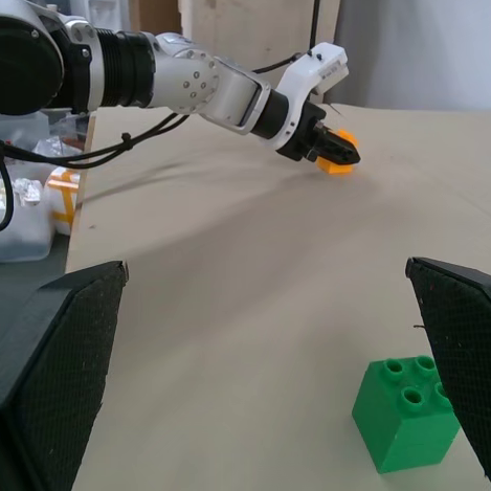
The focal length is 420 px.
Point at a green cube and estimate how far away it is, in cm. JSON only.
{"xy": [408, 413], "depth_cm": 16.8}
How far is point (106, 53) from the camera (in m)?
0.30
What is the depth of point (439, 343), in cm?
9.0
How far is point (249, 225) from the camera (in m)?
0.36
